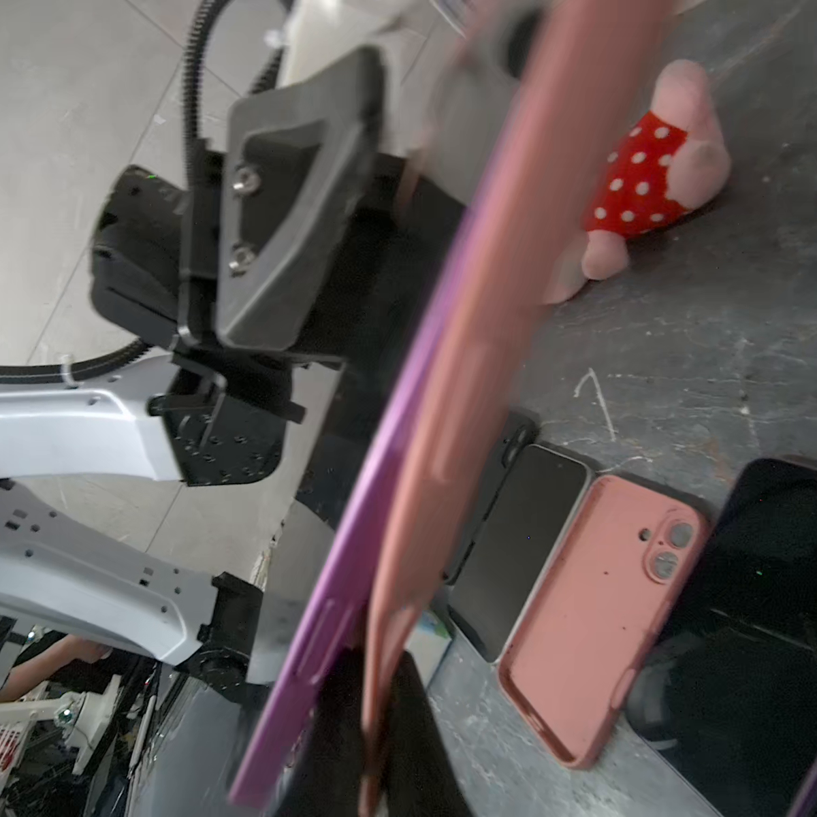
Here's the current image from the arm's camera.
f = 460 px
- If the robot shifts sideways to the camera's right, does it go away from or toward the pink plush toy?
= toward
- Facing the lens head-on, would the pink plush toy be off to your left or right?
= left
